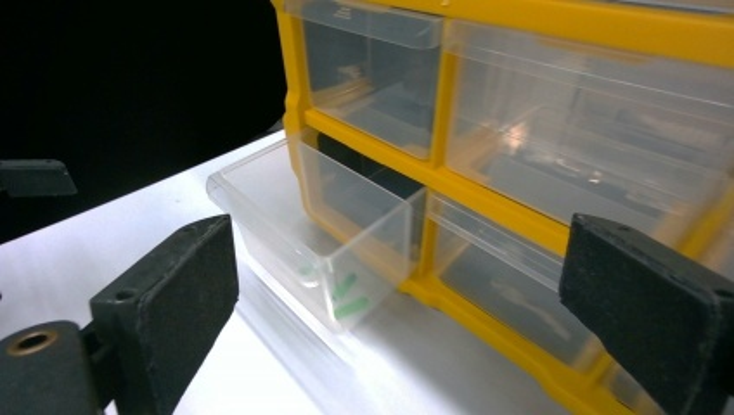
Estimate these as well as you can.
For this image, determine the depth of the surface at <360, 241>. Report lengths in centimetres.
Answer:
20.3 cm
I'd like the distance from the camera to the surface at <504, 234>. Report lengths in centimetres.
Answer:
20.1 cm
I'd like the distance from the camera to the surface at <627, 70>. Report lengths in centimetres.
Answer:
12.9 cm
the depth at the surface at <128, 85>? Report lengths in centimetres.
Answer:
78.6 cm
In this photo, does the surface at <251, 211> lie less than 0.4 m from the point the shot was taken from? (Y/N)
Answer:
Y
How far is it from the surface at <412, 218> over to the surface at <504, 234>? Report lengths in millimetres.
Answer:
57 mm
